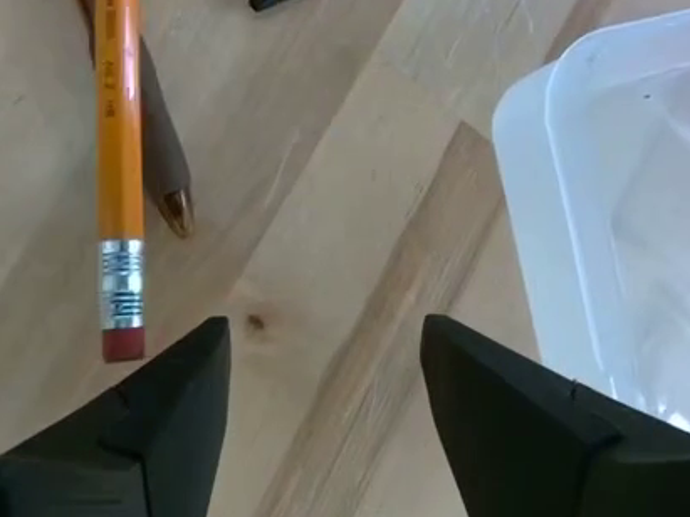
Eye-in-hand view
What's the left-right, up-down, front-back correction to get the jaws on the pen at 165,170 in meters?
Left by 0.038 m, up by 0.031 m and forward by 0.024 m

